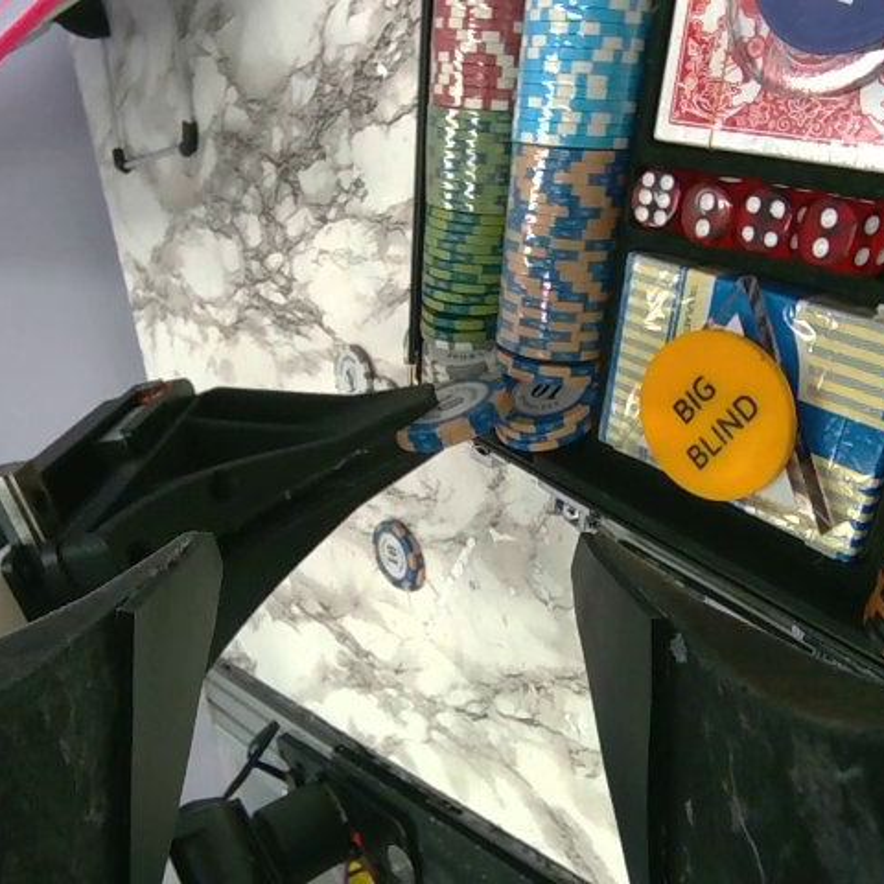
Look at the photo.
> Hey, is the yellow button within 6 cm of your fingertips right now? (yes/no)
no
